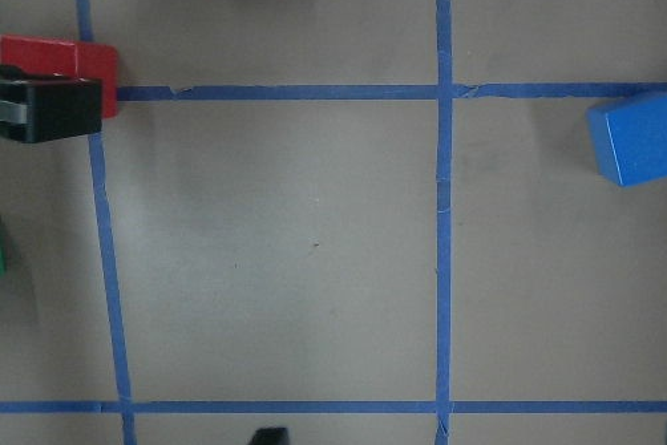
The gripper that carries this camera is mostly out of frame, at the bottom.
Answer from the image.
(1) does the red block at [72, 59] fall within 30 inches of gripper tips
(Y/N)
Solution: Y
